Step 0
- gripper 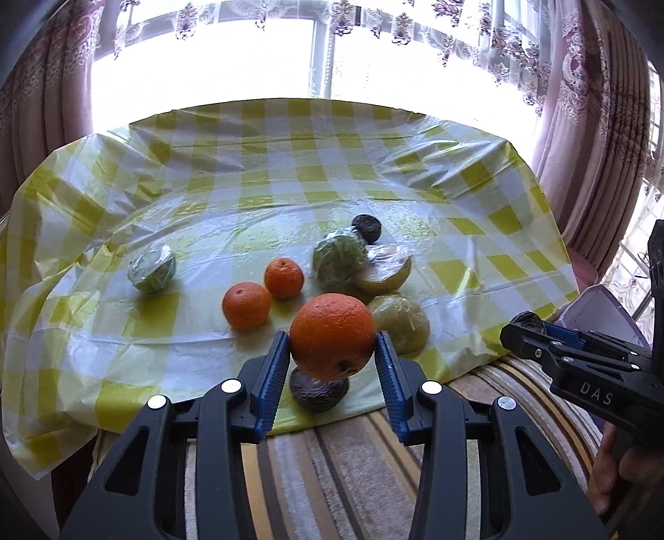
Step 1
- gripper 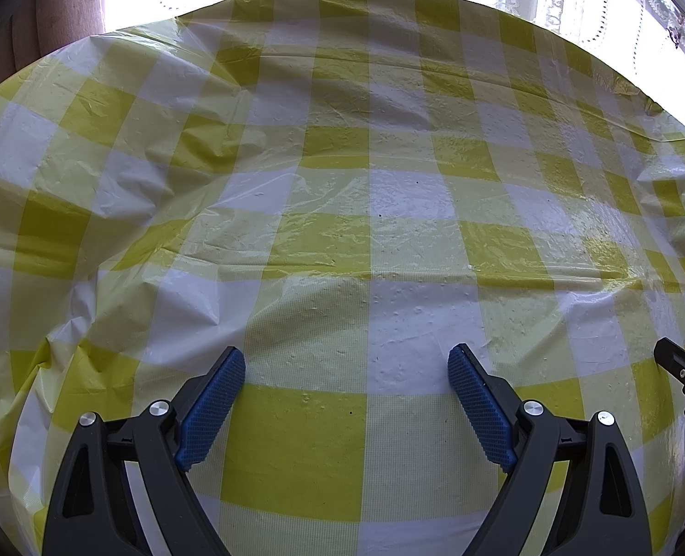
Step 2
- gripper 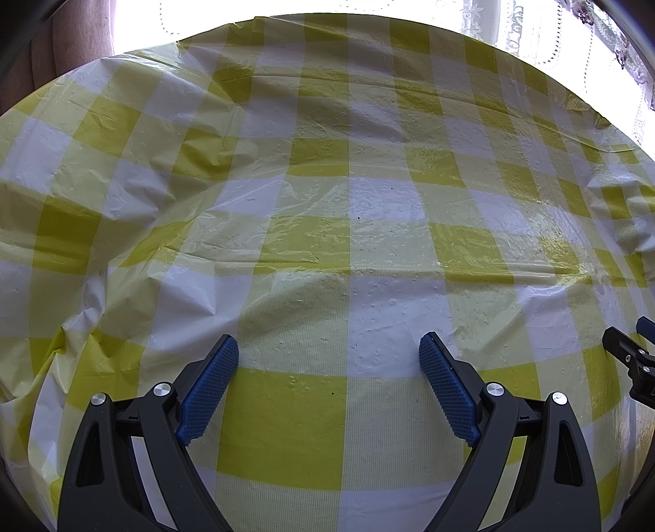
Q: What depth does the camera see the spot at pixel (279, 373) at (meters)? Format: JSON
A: {"result_m": 0.112}
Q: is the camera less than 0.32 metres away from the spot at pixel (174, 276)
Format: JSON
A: {"result": true}
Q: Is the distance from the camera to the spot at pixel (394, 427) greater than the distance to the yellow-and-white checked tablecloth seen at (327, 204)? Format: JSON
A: {"result": false}
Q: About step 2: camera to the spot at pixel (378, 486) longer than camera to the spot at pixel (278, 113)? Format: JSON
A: {"result": false}
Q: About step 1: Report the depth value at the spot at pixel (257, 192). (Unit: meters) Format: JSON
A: {"result_m": 0.192}
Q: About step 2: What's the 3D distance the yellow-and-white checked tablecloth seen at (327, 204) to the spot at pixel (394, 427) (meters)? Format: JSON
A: {"result_m": 0.154}
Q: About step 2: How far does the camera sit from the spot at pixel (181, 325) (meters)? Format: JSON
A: {"result_m": 0.121}
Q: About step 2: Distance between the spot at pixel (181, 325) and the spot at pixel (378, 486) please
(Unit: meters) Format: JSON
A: {"result_m": 0.129}
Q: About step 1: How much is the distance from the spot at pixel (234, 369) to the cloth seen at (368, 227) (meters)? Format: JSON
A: {"result_m": 0.110}
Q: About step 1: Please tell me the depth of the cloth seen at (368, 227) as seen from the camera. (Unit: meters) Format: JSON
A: {"result_m": 0.169}
